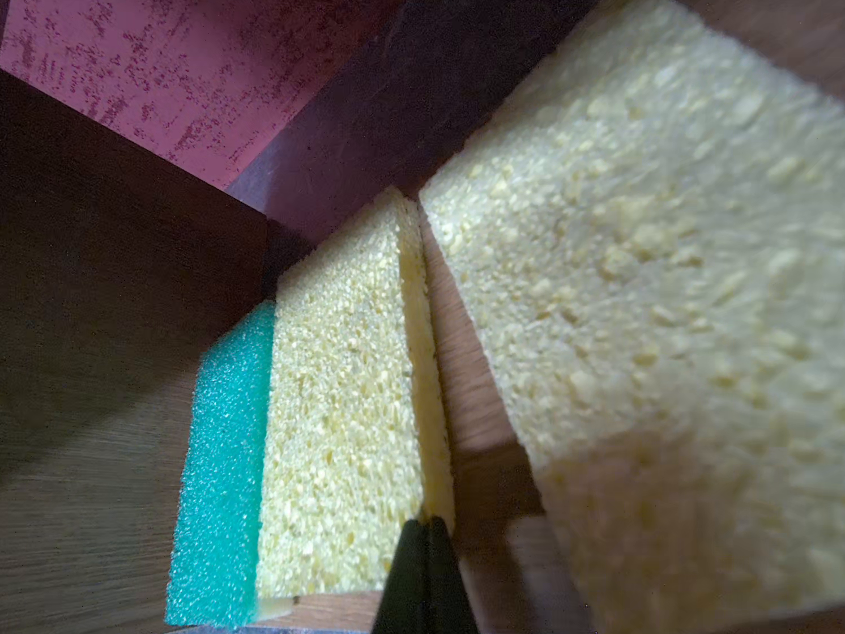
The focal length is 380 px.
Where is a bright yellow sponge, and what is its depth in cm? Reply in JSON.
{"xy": [358, 471], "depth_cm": 11.1}
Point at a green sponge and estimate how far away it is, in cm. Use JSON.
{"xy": [215, 556], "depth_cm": 14.6}
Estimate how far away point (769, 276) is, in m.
0.063
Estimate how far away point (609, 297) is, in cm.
7.9
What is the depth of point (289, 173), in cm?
31.9
